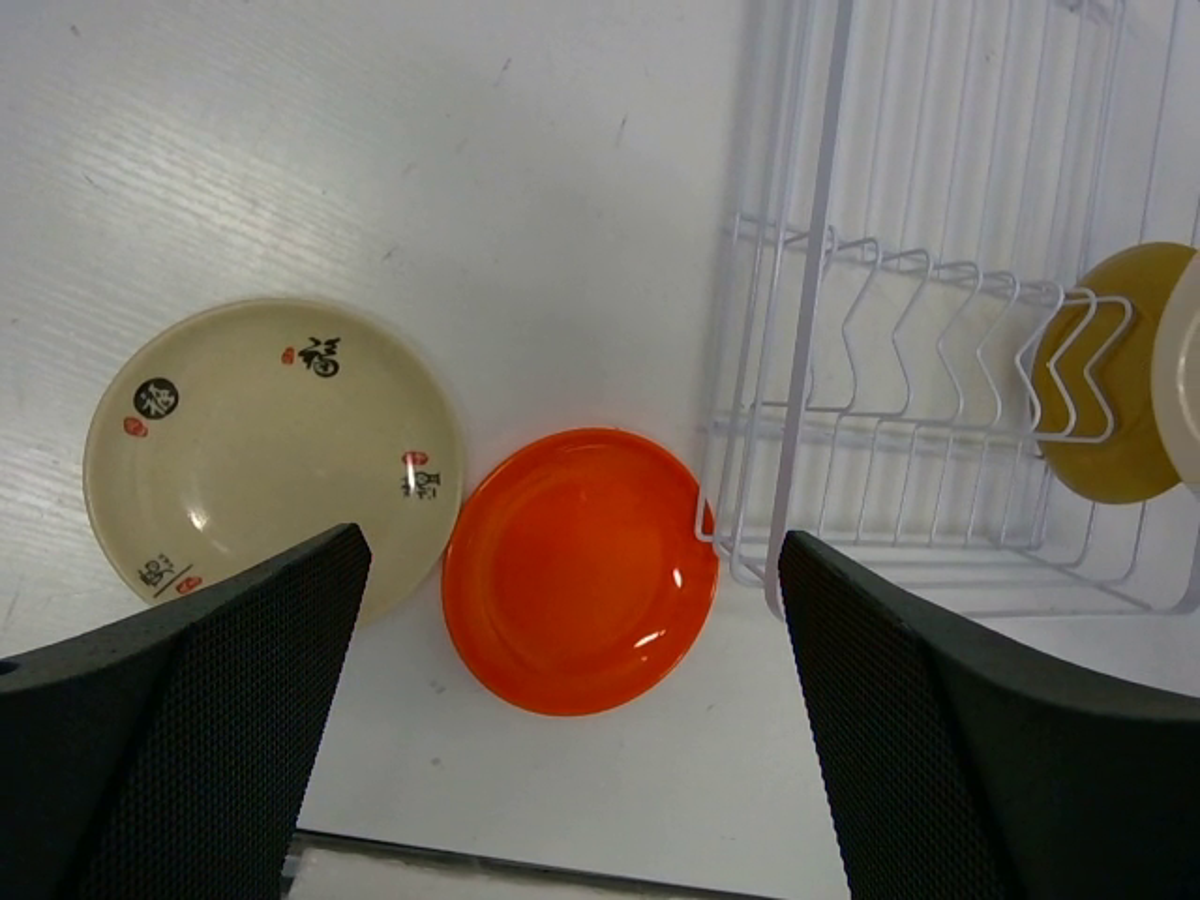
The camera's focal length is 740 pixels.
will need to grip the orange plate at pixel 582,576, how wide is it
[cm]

about 13.8 centimeters

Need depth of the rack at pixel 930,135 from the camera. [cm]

about 43.5 centimeters

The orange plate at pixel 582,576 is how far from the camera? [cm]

about 38.1 centimeters

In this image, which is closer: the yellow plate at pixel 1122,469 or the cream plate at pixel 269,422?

the cream plate

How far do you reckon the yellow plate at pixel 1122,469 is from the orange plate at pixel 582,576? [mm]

about 307 millimeters

